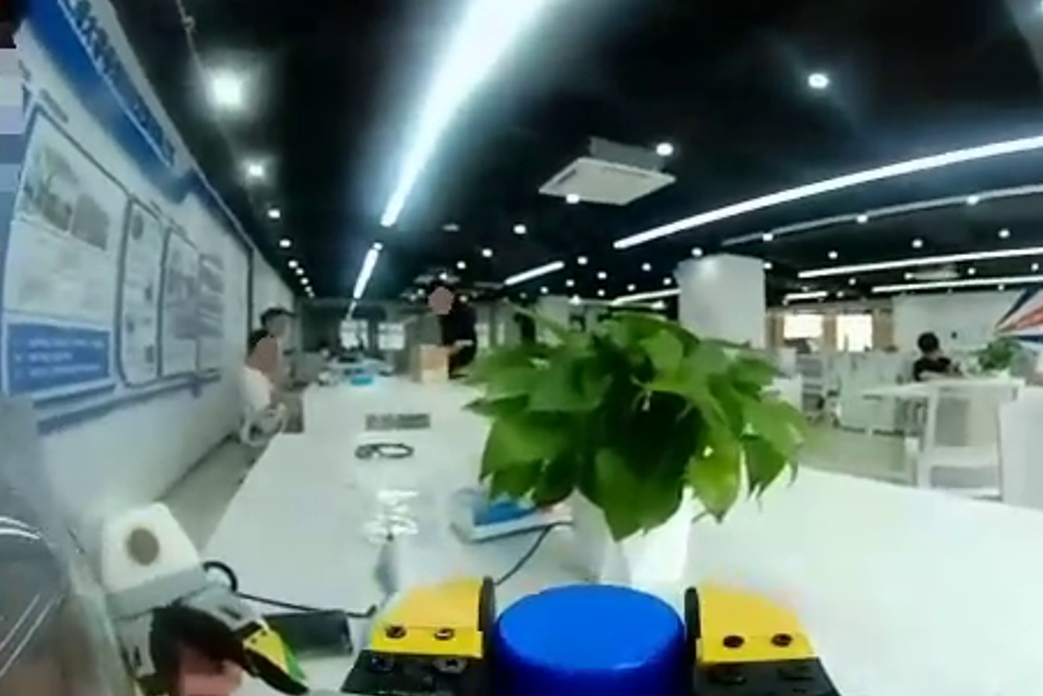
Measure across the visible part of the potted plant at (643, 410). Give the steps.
Physical span ~ 24.0 cm
Edges: (540, 506), (717, 343)
Span in pixels = sqrt((717 - 540)**2 + (506 - 343)**2) = 241 px
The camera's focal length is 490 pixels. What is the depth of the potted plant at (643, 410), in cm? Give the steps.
Distance = focal length * physical span / span in pixels = 490 * 24.0 / 241 = 48.8 cm
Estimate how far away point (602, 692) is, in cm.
7.4
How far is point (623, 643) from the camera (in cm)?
8.2
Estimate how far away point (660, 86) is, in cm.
285.3
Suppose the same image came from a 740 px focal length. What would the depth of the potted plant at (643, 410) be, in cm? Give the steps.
Distance = focal length * physical span / span in pixels = 740 * 24.0 / 241 = 73.7 cm
